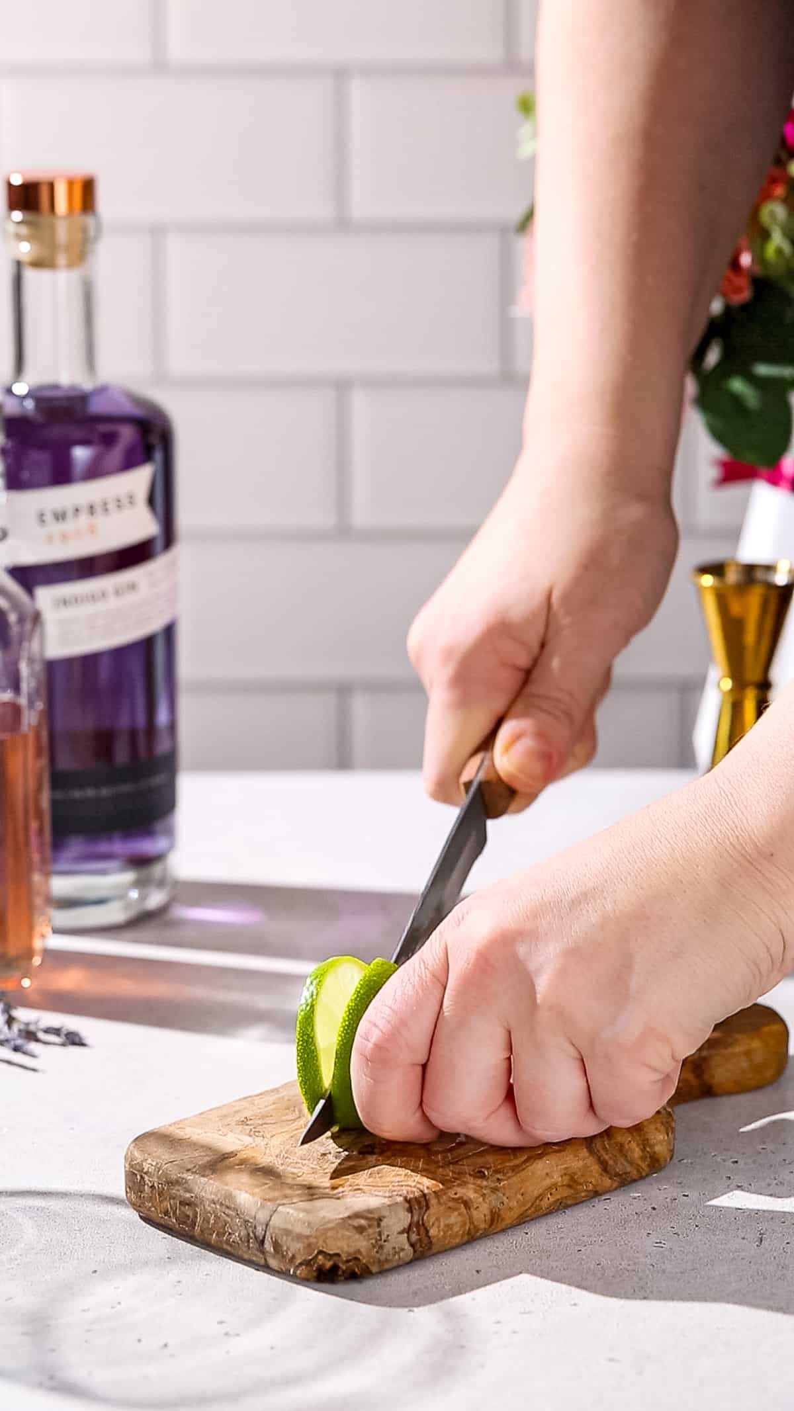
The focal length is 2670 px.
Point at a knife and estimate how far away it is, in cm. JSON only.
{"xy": [442, 879], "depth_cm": 76.1}
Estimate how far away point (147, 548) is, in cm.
87.5
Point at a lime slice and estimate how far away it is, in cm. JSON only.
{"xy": [347, 1037], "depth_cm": 69.0}
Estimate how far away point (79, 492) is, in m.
0.858
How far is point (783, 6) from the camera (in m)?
0.894
